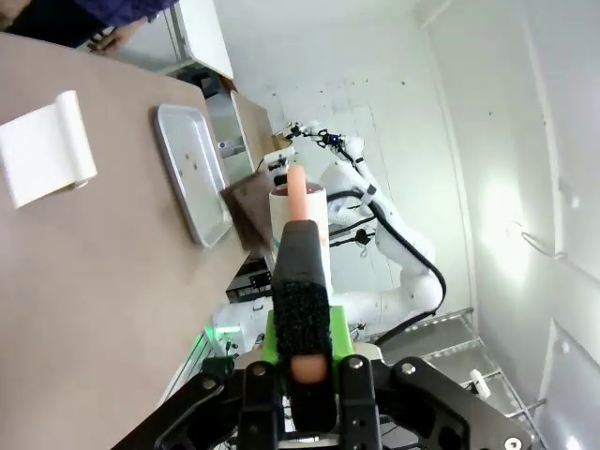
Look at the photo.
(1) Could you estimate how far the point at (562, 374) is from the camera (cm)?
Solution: About 212.4 centimeters
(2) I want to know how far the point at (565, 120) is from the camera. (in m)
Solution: About 1.673 meters
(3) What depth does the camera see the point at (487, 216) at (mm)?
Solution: About 3346 millimeters
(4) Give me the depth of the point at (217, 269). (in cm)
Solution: About 86.0 centimeters
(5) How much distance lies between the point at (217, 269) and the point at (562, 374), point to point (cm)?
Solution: About 290.8 centimeters
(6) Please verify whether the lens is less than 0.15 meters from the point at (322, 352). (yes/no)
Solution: Yes
